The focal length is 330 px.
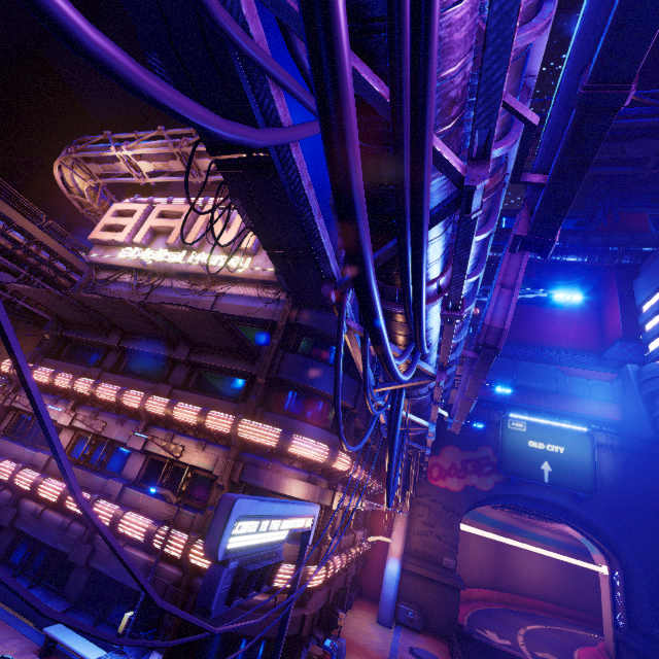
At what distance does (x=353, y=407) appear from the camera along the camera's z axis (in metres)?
17.2

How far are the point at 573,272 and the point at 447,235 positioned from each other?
57308 mm

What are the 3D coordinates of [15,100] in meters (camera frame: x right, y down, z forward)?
(-60.25, -44.02, 63.31)

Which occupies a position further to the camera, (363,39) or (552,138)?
(552,138)

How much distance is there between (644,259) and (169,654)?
5884 centimetres

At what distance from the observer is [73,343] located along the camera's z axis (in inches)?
828

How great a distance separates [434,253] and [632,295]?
51.5m

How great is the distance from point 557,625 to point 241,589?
6164 centimetres

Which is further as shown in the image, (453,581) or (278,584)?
(453,581)

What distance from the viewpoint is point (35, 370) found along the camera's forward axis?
18578 millimetres

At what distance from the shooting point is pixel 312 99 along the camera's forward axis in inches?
135

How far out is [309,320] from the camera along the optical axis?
17094mm

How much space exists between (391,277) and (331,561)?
16.3 meters

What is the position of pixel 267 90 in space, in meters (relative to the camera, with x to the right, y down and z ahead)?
(-0.56, -2.16, 2.97)

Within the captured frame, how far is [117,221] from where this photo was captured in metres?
22.3

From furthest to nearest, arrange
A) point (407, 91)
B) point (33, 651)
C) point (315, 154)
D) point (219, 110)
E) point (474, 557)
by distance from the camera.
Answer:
point (474, 557), point (33, 651), point (219, 110), point (315, 154), point (407, 91)

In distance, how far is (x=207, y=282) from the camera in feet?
62.7

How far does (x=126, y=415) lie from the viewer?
16.8 m

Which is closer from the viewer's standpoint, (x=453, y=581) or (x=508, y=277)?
(x=508, y=277)

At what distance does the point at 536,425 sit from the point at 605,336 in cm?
2217

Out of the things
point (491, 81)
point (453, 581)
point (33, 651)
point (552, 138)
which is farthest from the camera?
point (453, 581)

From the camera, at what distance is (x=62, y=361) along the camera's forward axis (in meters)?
19.7

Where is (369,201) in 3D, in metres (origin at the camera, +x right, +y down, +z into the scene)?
(0.48, -1.57, 4.03)
